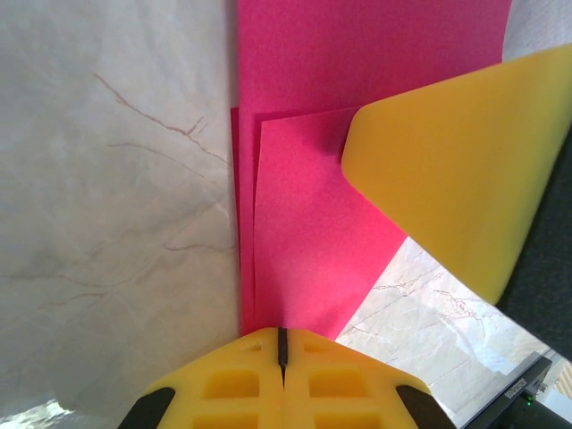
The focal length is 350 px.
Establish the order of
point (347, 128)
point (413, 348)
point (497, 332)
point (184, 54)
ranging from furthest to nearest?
point (497, 332) → point (413, 348) → point (347, 128) → point (184, 54)

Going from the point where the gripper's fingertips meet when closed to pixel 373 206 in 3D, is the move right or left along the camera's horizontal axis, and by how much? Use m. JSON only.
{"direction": "right", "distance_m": 0.024}

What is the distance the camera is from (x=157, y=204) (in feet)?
0.206

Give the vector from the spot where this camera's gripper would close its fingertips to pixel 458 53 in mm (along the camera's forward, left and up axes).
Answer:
(3, -48, 80)

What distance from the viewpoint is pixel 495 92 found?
0.046 metres

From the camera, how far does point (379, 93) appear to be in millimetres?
83

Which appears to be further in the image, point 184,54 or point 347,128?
point 347,128

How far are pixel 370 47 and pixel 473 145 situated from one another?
3.9cm

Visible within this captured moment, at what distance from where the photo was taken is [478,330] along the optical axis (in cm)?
21.3

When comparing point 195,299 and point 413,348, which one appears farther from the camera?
point 413,348

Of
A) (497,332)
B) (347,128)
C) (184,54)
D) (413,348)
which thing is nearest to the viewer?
(184,54)

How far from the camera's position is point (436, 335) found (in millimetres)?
172

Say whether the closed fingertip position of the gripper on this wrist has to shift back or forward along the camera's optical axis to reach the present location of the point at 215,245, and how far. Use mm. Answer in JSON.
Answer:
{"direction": "back", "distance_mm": 19}

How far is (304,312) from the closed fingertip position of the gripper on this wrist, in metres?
0.011

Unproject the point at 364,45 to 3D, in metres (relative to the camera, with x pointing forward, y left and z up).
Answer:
(0.075, -0.018, 0.037)

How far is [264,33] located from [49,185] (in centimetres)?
4.3

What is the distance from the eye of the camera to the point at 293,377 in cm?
6.6

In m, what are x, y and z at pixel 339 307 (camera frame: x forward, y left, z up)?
(0.103, -0.017, -0.027)

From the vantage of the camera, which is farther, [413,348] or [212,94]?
[413,348]

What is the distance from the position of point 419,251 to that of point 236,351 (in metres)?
0.082

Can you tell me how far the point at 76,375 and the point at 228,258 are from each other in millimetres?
36

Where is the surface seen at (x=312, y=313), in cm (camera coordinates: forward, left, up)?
(9.7, -0.9, -2.7)

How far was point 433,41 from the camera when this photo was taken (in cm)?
8.8

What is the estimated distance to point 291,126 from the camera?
0.071 m

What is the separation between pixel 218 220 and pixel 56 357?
0.038m

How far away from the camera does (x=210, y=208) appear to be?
0.070 m

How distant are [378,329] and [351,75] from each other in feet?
0.313
